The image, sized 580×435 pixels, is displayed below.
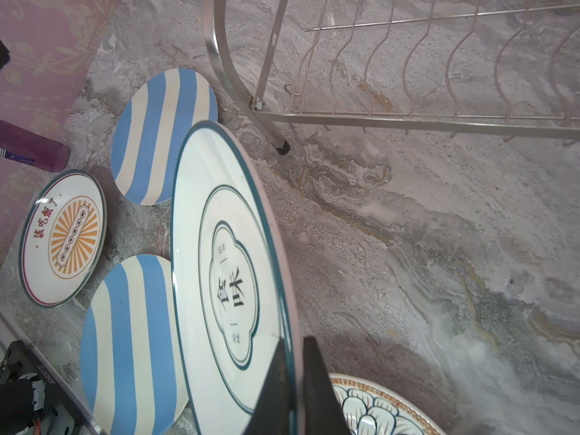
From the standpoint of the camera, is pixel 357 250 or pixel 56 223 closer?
pixel 357 250

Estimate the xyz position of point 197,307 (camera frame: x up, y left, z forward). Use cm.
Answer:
(-7.0, 7.7, 20.6)

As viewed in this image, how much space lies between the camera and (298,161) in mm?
289

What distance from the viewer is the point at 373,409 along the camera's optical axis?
20.9 centimetres

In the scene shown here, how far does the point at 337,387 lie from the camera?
0.691ft

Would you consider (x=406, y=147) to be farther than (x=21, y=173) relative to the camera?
No

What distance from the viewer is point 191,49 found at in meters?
0.39

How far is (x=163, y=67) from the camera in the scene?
1.343 feet

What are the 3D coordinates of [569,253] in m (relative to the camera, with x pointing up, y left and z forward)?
(-0.027, -0.222, 0.190)

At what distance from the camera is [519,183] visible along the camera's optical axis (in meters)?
0.21

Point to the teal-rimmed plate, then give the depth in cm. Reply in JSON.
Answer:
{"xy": [232, 262], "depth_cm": 15.9}

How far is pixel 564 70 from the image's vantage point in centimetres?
21.0

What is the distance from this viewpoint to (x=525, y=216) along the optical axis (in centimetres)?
20.4

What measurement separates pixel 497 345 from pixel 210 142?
10.27 inches

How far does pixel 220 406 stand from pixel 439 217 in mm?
232

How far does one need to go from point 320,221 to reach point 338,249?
0.03m

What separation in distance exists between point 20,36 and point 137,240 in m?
0.45

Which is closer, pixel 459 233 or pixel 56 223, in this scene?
pixel 459 233
